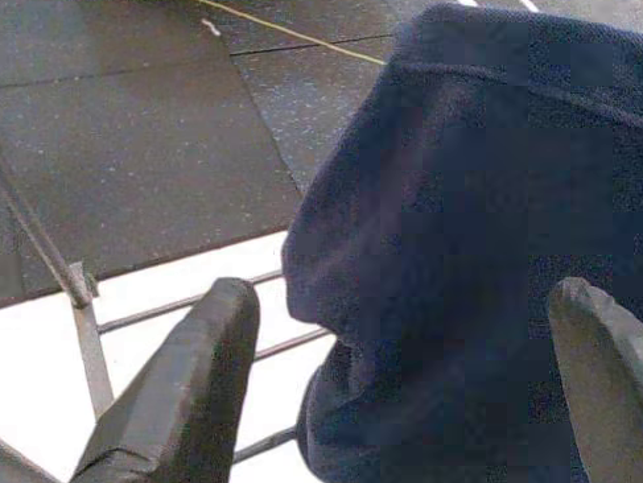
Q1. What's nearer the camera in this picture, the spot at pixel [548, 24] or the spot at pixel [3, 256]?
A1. the spot at pixel [548, 24]

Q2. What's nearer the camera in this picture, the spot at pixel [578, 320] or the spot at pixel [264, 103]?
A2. the spot at pixel [578, 320]

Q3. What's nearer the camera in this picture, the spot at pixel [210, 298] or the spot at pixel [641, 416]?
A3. the spot at pixel [641, 416]

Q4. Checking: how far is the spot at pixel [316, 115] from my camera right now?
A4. approx. 1.023 m

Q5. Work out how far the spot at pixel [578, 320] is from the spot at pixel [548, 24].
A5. approx. 0.096 m

